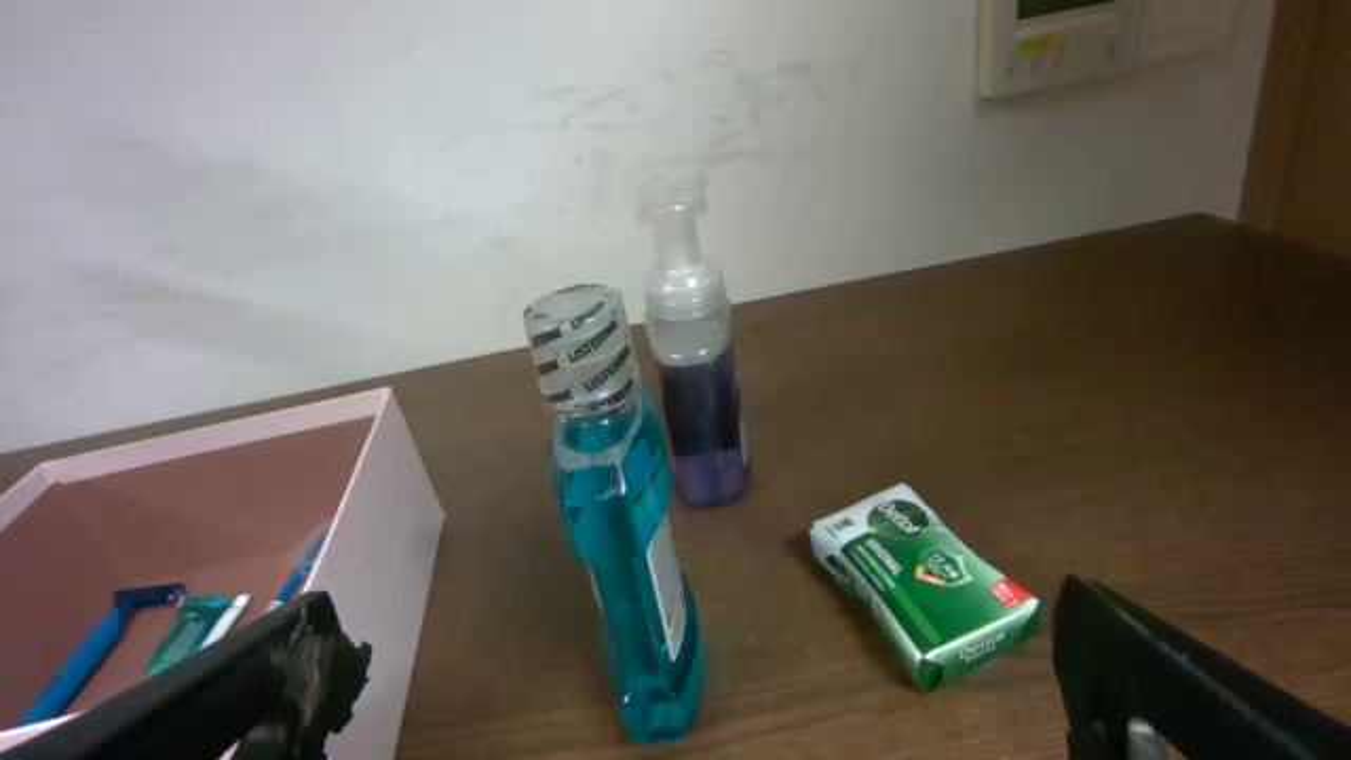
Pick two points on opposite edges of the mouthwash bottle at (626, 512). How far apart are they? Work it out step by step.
True size: about 3.5 cm
Edge pixels: (565, 524), (668, 504)
Size in the image = sqrt((668 - 565)^2 + (524 - 504)^2) = 105 px
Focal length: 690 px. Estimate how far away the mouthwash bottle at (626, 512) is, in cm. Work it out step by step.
Distance = focal length * true size / size in the image = 690 * 3.5 / 105 = 23.0 cm
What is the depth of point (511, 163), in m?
0.557
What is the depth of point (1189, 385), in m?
0.413
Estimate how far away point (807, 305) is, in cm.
60.2
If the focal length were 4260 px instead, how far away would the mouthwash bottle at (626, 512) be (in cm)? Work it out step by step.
Distance = focal length * true size / size in the image = 4260 * 3.5 / 105 = 142.0 cm
